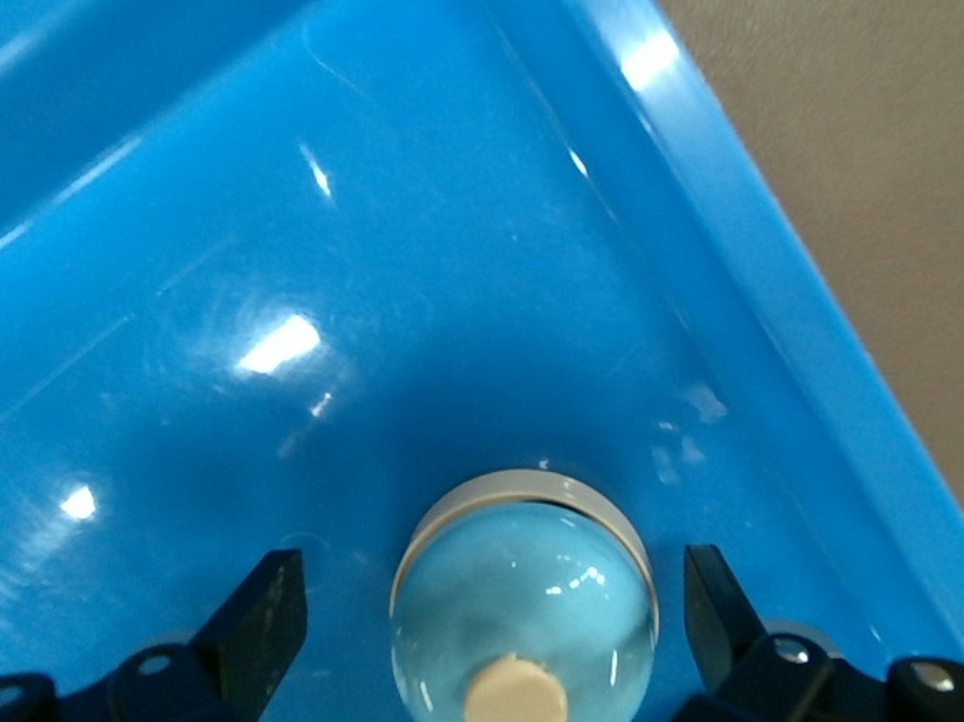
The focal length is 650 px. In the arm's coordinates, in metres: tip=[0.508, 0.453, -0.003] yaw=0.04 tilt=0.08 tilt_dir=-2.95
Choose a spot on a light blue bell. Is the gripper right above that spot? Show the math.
Light blue bell: pixel (527, 606)
Going straight down, the gripper lands at: (495, 559)
Error right in the image: about 0.011 m
Error up in the image: about 0.010 m (measured parallel to the ground, though from here the point appears below the landing spot)
Image right, in the arm's axes = (cos(yaw), sin(yaw)) = (cos(0.04), sin(0.04)) = (0.999, 0.040)
Image up, in the arm's axes = (-sin(yaw), cos(yaw)) = (-0.040, 0.999)
Move = error right * image right + error up * image up = 0.011 * (0.999, 0.040) + 0.010 * (-0.040, 0.999) = (0.011, 0.010) m
New position = tip + move = (0.508, 0.453) + (0.011, 0.010) = (0.519, 0.463) m
Distance to move = sqrt(0.011^2 + 0.010^2) = 0.015 m
Lined up (within 0.02 m)? 0.015 < 0.02, so yes
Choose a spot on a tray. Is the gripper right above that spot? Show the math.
Tray: pixel (751, 257)
Going straight down, the gripper lands at: (495, 559)
Error right in the image: about 0.054 m
Error up in the image: about 0.077 m
Image right, in the arm's axes = (cos(yaw), sin(yaw)) = (cos(0.04), sin(0.04)) = (0.999, 0.040)
Image up, in the arm's axes = (-sin(yaw), cos(yaw)) = (-0.040, 0.999)
Move = error right * image right + error up * image up = 0.054 * (0.999, 0.040) + 0.077 * (-0.040, 0.999) = (0.051, 0.079) m
New position = tip + move = (0.508, 0.453) + (0.051, 0.079) = (0.559, 0.532) m
Distance to move = sqrt(0.051^2 + 0.079^2) = 0.094 m
Lined up (within 0.02 m)? 0.094 >= 0.02, so no
